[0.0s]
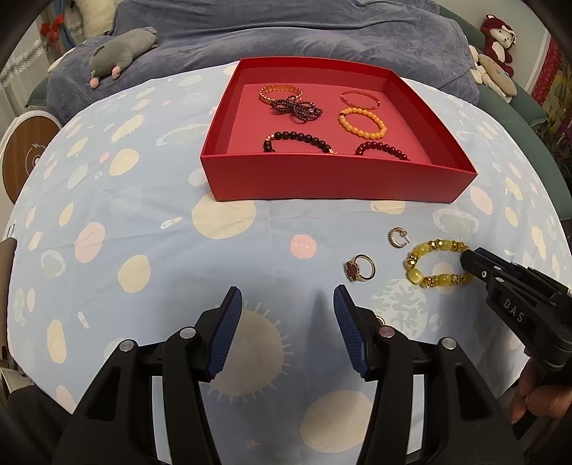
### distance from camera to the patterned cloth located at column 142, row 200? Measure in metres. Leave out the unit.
0.178

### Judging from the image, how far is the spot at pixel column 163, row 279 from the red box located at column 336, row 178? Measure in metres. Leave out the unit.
0.150

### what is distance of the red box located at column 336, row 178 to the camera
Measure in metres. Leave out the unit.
0.157

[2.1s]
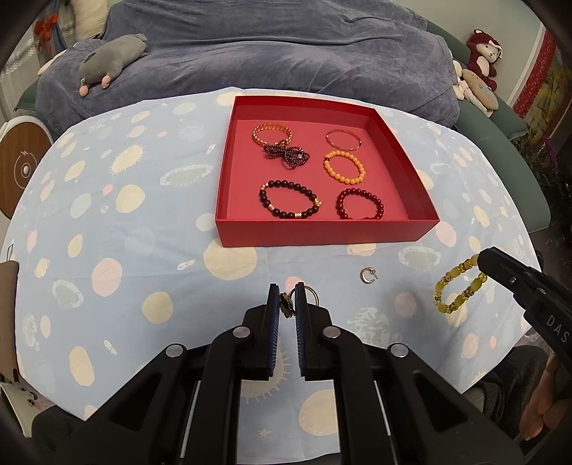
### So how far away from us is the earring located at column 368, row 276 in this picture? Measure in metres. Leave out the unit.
0.220

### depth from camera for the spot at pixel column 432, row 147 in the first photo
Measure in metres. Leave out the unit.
0.207

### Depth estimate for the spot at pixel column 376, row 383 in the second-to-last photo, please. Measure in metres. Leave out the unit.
0.113

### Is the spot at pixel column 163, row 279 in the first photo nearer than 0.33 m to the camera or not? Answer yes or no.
yes

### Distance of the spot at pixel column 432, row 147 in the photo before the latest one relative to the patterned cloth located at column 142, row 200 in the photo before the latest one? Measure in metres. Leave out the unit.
0.322

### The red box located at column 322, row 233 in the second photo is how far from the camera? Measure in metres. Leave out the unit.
0.207

